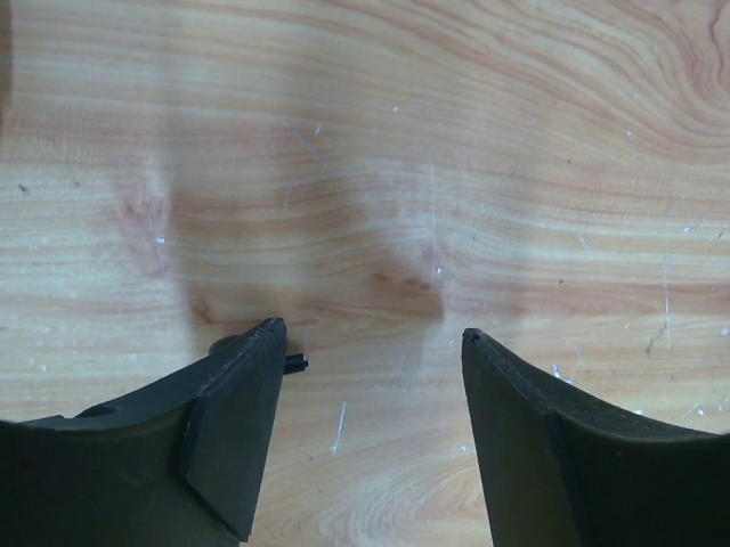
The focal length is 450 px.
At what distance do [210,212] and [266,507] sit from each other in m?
0.11

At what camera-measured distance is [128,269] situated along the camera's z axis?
13.7 cm

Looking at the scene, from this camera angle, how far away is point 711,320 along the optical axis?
19.2 centimetres

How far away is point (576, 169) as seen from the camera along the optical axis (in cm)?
16.0

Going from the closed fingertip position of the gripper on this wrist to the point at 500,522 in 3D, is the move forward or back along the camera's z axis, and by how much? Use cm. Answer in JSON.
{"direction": "back", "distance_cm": 5.0}

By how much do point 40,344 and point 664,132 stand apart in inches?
8.90

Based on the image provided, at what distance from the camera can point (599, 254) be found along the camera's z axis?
0.17m

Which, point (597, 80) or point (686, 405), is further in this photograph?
point (686, 405)

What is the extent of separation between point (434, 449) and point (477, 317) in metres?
0.06

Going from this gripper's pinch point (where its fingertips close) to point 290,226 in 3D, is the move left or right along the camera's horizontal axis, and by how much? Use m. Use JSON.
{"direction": "left", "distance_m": 0.026}

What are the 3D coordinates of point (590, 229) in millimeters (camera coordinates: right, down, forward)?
(83, -18, 168)

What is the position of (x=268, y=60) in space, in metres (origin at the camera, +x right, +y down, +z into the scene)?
(-0.030, -0.064, 0.130)

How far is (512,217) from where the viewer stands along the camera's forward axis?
15.9cm

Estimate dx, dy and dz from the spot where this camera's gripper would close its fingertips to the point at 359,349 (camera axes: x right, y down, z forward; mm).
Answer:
(-4, 7, 11)

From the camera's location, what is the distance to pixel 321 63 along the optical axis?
133mm

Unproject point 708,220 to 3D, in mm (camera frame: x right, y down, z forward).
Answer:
(136, -23, 178)

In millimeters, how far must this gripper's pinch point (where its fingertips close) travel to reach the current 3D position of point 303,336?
24

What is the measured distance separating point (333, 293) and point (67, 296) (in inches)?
3.23

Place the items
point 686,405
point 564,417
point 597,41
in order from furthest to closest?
point 686,405 > point 597,41 > point 564,417

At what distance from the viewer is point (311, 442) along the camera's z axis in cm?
16.7

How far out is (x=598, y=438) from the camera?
5.7cm

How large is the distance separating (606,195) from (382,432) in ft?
0.40

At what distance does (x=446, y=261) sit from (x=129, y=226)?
103mm

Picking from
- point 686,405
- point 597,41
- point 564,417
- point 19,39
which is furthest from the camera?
point 686,405

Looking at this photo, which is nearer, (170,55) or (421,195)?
(170,55)

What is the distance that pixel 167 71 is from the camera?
0.12 m

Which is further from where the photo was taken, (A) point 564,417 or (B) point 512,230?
(B) point 512,230
